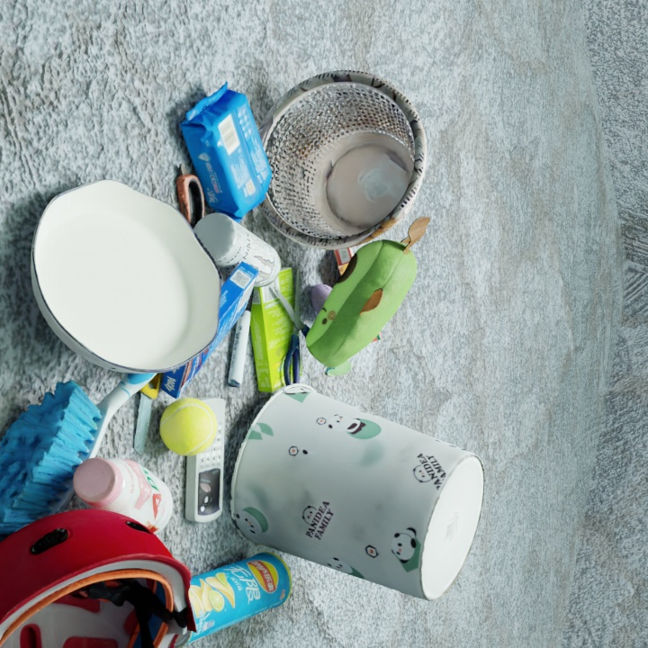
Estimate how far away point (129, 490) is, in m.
0.760
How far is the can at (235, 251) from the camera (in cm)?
99.9
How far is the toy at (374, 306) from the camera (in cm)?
111.0
